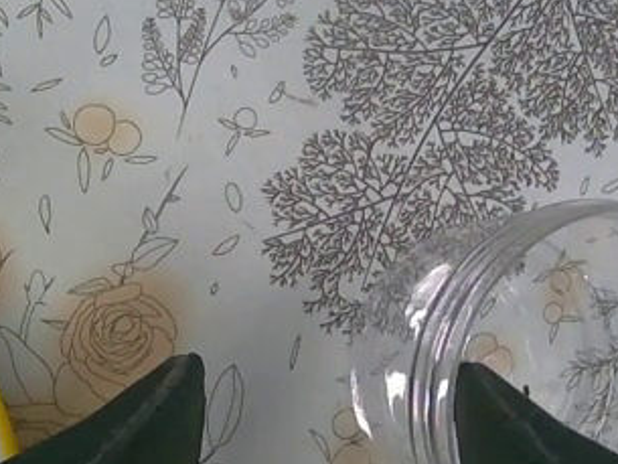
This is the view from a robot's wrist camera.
The distance from the camera to point column 475, row 128 is two hundred seventeen millimetres.
Between point column 35, row 209 and point column 570, row 252, the one that comes first in depth is point column 35, row 209.
Along the camera's viewing axis, point column 213, row 39 is two hundred three millimetres out.
From the viewpoint of this photo, point column 177, row 254 is one hundred ninety-seven millimetres away.
Along the camera's viewing axis, point column 23, row 339 is one hundred eighty-eight millimetres out.
Point column 130, row 347 lies at roughly one hundred ninety-three millimetres from the camera.
The distance of point column 213, row 39 from point column 130, row 347 is about seventy-nine millimetres.
